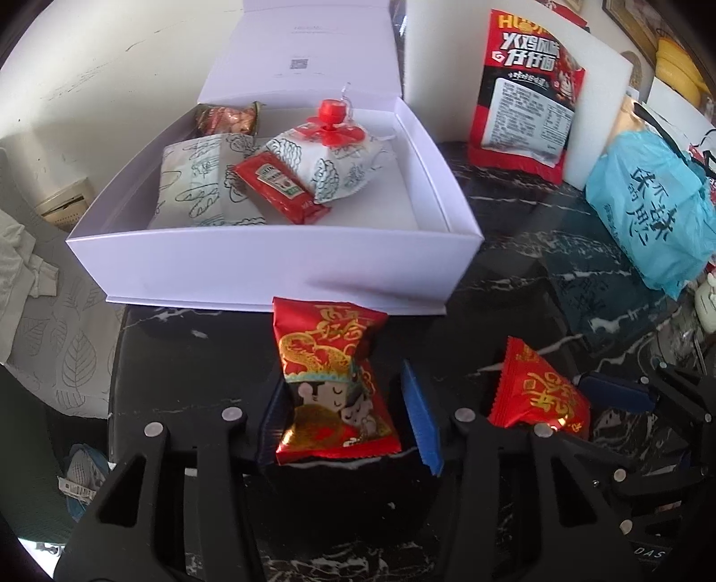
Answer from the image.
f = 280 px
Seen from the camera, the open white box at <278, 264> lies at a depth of 4.5 in.
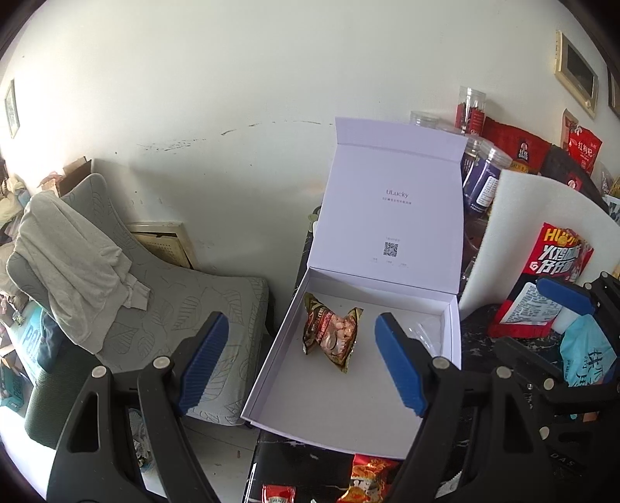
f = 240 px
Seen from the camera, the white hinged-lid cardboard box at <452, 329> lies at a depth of 10.3 in.
